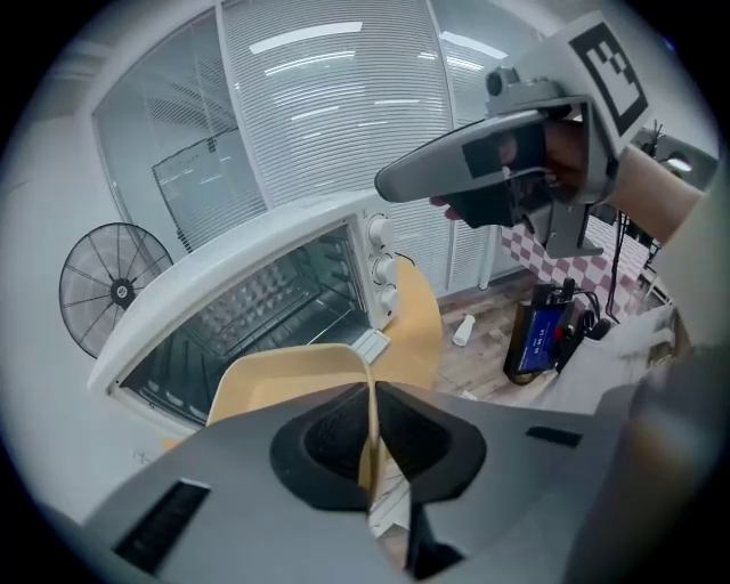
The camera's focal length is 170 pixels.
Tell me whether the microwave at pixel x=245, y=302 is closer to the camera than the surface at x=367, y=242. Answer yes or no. no
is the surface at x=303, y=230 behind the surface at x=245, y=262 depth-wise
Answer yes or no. yes
